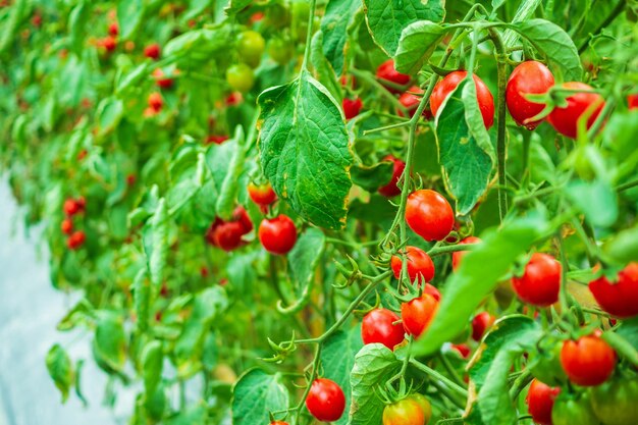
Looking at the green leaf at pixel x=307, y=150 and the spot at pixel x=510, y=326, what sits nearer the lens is the spot at pixel x=510, y=326.
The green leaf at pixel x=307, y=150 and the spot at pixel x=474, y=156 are 10.6 cm apart.
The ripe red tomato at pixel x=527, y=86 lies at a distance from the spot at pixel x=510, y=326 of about 10.9 cm.
